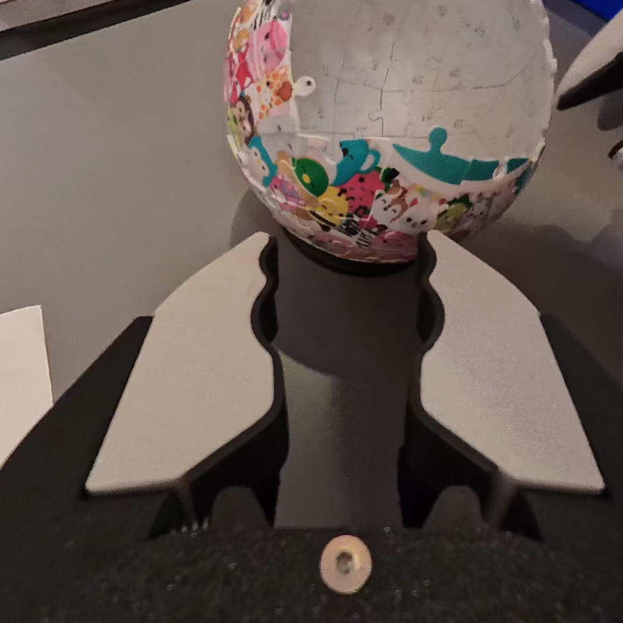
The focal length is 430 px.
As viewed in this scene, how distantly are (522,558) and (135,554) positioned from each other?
0.148 feet

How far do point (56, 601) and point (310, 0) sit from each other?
5.29 inches

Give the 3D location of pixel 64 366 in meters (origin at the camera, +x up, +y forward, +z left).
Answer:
(-0.021, 0.192, 0.101)

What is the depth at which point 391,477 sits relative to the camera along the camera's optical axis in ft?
0.60

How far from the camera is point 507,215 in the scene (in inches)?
9.22

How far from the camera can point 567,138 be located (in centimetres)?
26.1

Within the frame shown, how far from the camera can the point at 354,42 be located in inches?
4.39

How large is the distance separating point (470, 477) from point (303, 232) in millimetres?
109

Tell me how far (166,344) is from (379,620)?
60 millimetres

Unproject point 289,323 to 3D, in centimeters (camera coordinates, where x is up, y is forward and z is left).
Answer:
(-0.4, 20.4, 0.9)

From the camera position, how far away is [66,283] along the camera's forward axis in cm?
20.5

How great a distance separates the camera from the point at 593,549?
0.177 feet

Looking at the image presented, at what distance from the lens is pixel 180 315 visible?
0.313ft

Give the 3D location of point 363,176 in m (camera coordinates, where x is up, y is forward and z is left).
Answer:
(0.041, 0.122, -0.016)

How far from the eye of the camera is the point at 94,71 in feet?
0.83

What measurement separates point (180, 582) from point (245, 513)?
1.1 cm

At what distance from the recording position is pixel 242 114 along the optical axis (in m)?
0.14
